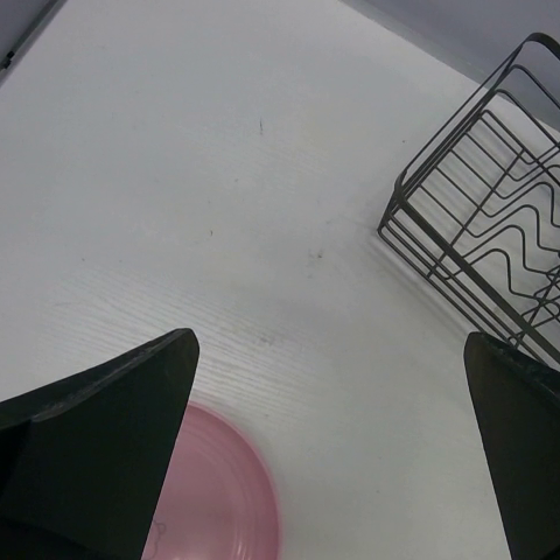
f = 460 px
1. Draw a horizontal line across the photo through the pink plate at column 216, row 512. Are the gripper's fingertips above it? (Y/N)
Y
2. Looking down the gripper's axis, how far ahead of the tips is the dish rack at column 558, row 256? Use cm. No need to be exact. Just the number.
25
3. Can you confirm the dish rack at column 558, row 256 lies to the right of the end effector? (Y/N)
Y
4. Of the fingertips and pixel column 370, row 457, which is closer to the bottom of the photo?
pixel column 370, row 457
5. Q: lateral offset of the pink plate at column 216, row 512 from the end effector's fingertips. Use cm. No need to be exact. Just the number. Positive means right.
-9
